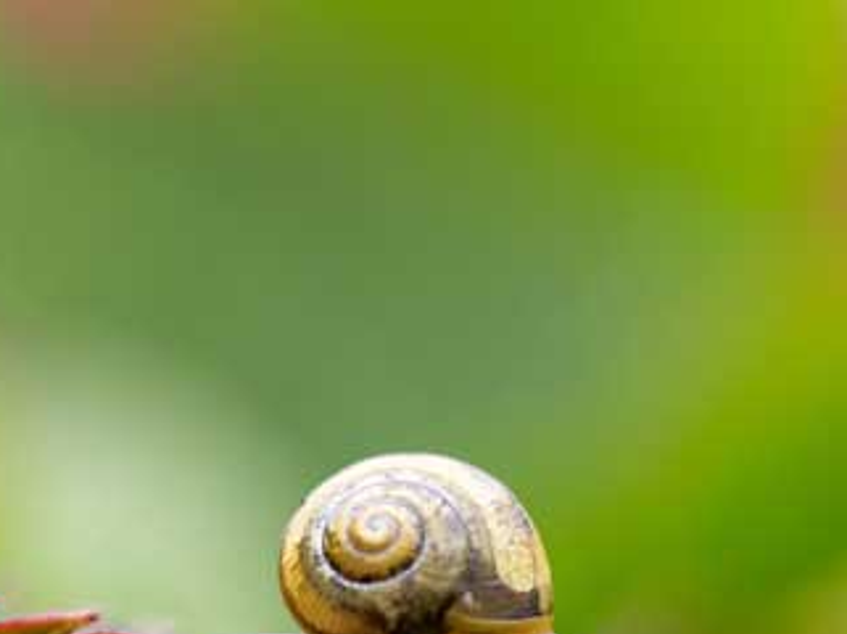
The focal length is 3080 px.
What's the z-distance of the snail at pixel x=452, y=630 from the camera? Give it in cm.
about 12.9cm
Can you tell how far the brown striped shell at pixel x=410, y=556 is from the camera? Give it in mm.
about 127mm
